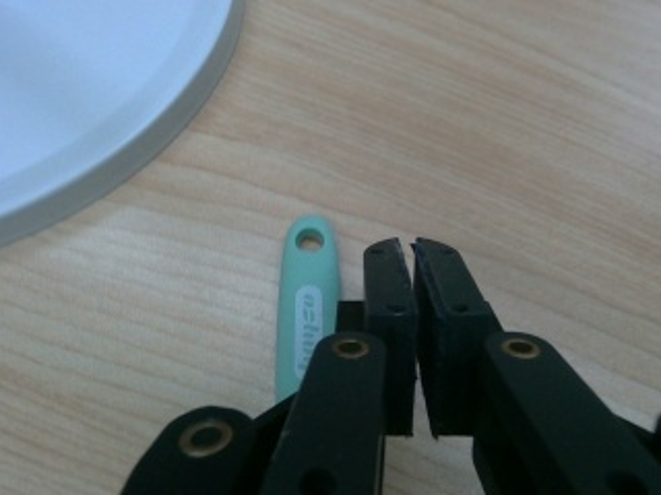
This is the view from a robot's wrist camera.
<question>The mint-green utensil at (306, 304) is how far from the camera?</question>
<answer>~11.6 cm</answer>
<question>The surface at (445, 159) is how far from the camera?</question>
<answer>~14.5 cm</answer>
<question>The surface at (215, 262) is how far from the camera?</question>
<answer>~13.3 cm</answer>
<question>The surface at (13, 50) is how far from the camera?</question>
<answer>~15.1 cm</answer>
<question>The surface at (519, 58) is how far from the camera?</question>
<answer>~16.1 cm</answer>
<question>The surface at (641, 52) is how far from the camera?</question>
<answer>~16.2 cm</answer>
